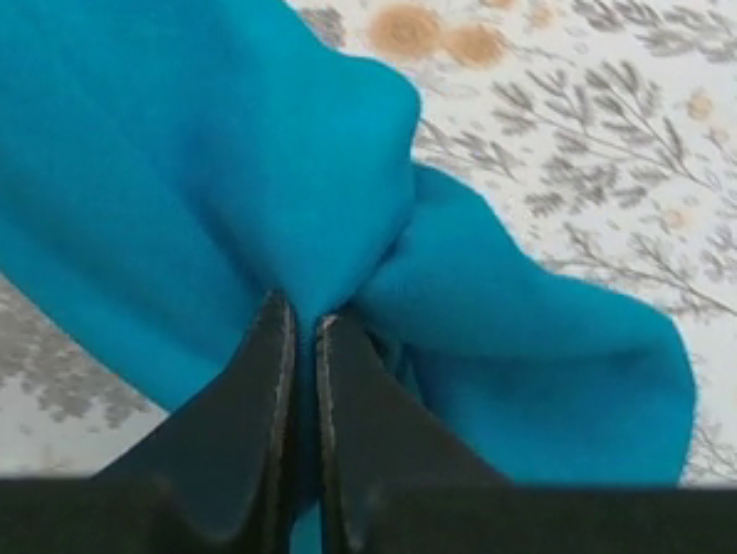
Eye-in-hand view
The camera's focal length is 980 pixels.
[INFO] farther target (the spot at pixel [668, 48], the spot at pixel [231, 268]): the spot at pixel [668, 48]
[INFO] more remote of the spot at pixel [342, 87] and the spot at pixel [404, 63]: the spot at pixel [404, 63]
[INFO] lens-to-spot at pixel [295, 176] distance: 15.0 cm
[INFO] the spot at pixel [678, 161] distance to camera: 48.4 cm
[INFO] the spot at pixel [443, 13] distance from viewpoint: 53.8 cm
